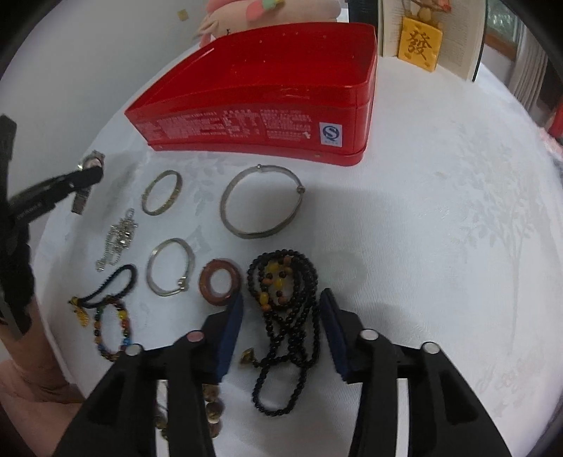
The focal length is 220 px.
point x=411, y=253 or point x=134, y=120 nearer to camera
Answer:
point x=411, y=253
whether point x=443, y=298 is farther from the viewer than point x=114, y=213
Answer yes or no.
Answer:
no
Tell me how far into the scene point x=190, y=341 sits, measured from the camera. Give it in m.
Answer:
approximately 0.072 metres
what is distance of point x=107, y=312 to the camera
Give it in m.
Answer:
approximately 0.147 metres
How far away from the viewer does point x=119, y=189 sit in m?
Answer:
approximately 0.210 metres
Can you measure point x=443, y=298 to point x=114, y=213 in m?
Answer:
approximately 0.314 metres
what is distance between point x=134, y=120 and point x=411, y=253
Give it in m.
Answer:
approximately 0.282 metres
